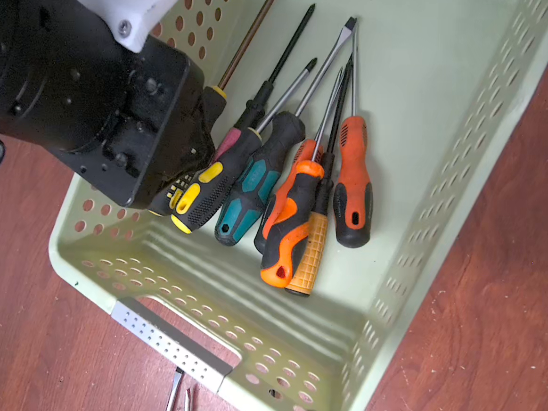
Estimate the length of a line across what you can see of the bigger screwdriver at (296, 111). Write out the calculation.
True size ≈ 17.8 cm
Opposite edges: (223, 243), (348, 19)
Apparent size = sqrt((348 - 223)^2 + (243 - 19)^2) = 257 px
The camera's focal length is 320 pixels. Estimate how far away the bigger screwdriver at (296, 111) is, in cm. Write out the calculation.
Depth = focal length * true size / apparent size = 320 * 17.8 / 257 = 22.2 cm
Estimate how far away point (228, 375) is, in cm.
16.8
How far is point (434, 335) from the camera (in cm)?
21.2
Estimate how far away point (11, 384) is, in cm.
32.6
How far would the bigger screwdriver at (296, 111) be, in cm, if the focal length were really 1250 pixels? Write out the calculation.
Depth = focal length * true size / apparent size = 1250 * 17.8 / 257 = 86.6 cm
